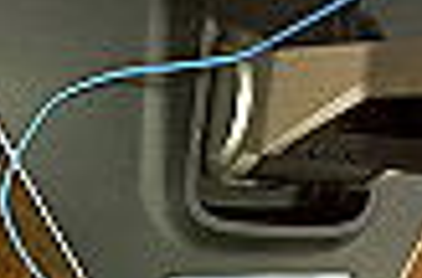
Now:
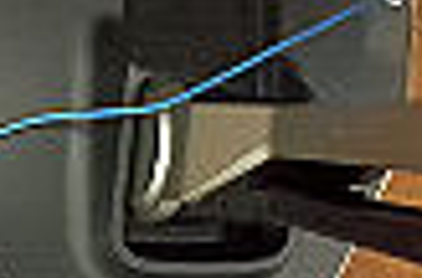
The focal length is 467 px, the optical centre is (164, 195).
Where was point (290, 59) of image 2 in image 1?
[369, 11]
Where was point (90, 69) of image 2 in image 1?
[166, 23]
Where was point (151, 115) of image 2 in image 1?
[230, 66]
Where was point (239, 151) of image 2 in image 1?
[331, 93]
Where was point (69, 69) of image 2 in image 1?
[145, 23]
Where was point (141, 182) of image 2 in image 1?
[218, 138]
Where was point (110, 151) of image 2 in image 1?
[187, 106]
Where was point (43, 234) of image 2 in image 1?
[119, 190]
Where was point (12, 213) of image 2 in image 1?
[90, 168]
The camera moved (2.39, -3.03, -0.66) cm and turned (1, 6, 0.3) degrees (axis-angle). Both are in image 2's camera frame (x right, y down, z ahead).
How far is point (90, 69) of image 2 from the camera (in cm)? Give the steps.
Match in image 1: (166, 23)
Lens distortion: small
Without the rotation = (166, 23) rotated by (-1, -6, -0.3) degrees = (116, 31)
Shift in y = 31 − 69 = -38 px
Pixels from centre = 31 − 195 = -164 px
Depth = (focal length × move down − pixels from centre × move ahead) ÷ shift = (467 × (-3.03) − (-164) × (-0.66)) ÷ (-38) = (-1415.01 − 108.24) ÷ (-38) = -1523.25 ÷ (-38) = 40.1 cm
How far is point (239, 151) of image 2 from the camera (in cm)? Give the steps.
Match in image 1: (331, 93)
Lens distortion: small
Without the rotation = (331, 93) rotated by (-1, -6, -0.3) degrees = (277, 104)
Shift in y = 104 − 151 = -47 px
Pixels from centre = 104 − 195 = -91 px
Depth = (focal length × move down − pixels from centre × move ahead) ÷ shift = (467 × (-3.03) − (-91) × (-0.66)) ÷ (-47) = (-1415.01 − 60.06) ÷ (-47) = -1475.07 ÷ (-47) = 31.4 cm
